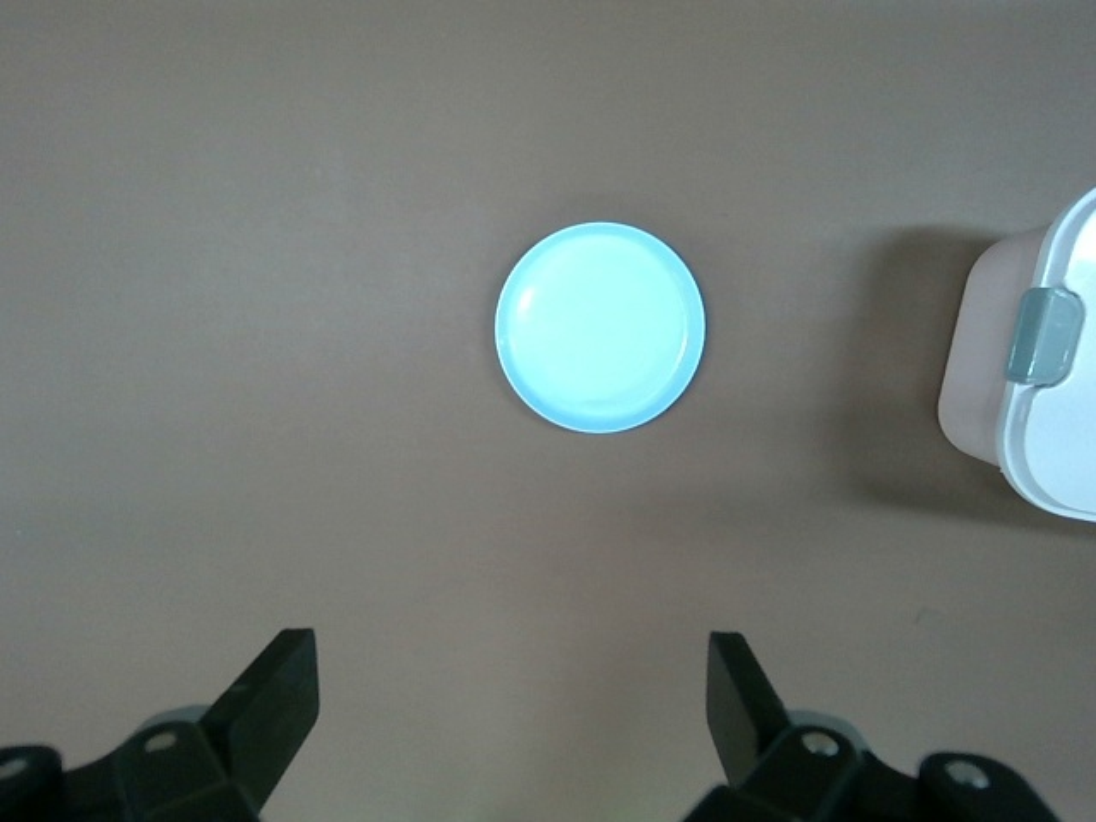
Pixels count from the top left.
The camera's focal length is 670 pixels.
**Judging by the image, how wide do you think the blue plate is? A rough figure will do. Write numbers in words.**
seven inches

**For the blue plate and the lid seen at <1048, 415>, which is farther from the camera?**
the blue plate

